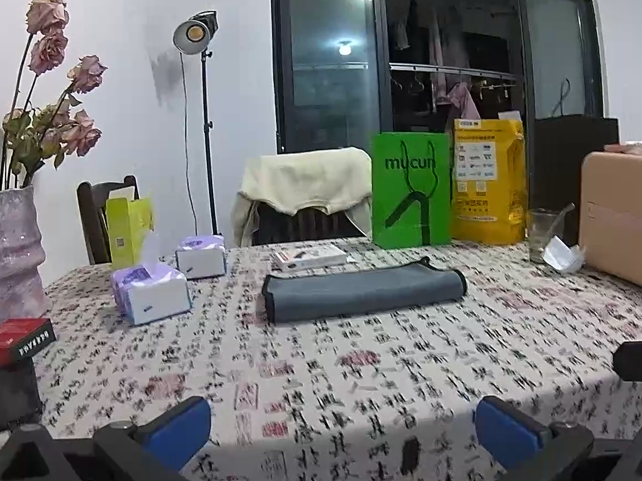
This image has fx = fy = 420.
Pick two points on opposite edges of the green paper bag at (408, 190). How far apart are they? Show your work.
Real size ~ 18.2 cm
Edges: (372, 190), (449, 190)
Size in the image = 449 - 372 = 77 px
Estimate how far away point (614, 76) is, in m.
2.24
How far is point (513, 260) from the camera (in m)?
0.82
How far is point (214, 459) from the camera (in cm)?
31.4
